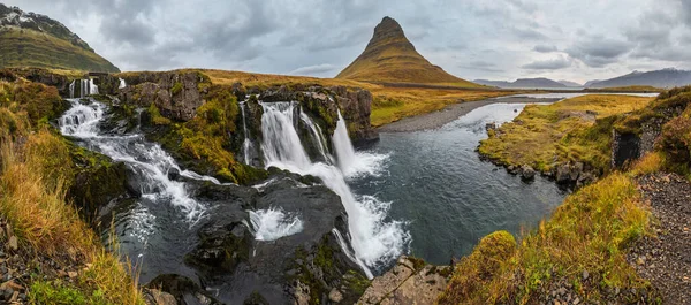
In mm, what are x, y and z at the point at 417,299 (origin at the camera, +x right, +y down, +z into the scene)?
(2287, 4683, 9344)

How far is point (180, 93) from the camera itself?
25.1 m

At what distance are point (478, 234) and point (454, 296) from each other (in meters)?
13.4

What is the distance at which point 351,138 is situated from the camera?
5081 centimetres

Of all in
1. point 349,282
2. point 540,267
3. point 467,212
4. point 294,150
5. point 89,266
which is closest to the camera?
point 89,266

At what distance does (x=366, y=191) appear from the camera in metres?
27.7

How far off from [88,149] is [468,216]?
2631cm

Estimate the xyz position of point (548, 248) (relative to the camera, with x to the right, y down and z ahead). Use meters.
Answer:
(5.20, 2.45, 7.52)

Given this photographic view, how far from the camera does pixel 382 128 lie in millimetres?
63469

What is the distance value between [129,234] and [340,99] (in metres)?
38.6

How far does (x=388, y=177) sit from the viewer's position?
31594mm

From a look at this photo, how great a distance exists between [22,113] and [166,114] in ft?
39.4

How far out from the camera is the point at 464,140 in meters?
49.0

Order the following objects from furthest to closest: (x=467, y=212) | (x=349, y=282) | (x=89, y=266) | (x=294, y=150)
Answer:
(x=294, y=150)
(x=467, y=212)
(x=349, y=282)
(x=89, y=266)

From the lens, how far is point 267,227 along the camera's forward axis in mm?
15305

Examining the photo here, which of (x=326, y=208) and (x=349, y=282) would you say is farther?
(x=326, y=208)

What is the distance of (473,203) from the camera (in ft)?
81.1

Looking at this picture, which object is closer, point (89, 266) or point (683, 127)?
point (89, 266)

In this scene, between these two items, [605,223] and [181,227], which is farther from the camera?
[181,227]

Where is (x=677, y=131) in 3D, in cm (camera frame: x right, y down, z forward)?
(1484, -93, 1314)

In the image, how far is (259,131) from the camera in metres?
28.5

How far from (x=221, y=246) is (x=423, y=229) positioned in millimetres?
13562

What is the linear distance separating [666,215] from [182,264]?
1710 cm
